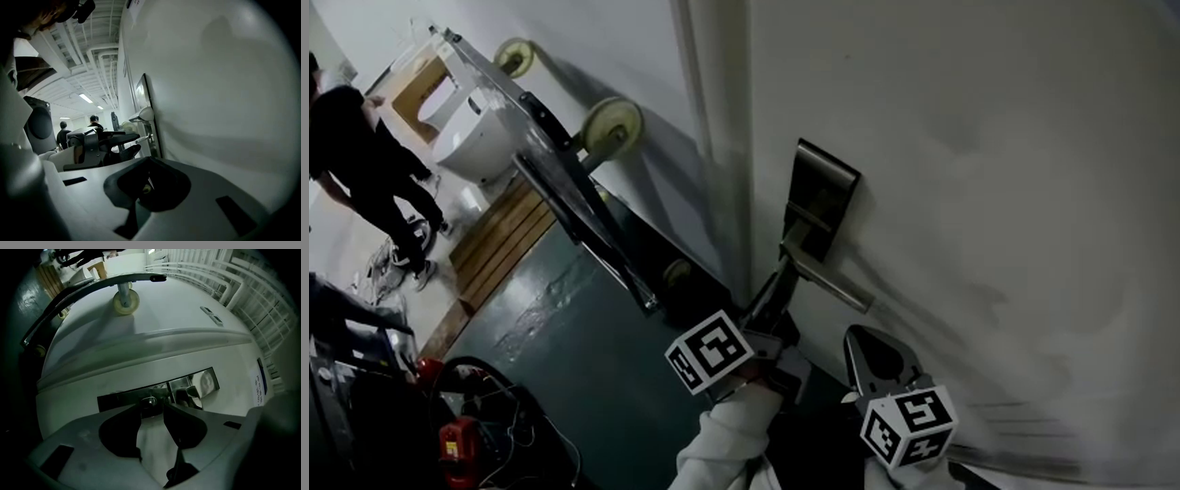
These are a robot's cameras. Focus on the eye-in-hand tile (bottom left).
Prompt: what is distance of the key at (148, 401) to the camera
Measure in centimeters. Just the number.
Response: 13.8

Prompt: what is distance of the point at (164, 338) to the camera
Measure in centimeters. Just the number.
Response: 21.4

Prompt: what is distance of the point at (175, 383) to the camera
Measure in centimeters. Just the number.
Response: 15.1

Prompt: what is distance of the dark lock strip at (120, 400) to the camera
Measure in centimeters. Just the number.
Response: 13.9

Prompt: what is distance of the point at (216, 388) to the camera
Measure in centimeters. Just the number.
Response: 15.1

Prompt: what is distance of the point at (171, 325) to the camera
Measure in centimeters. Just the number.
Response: 26.5

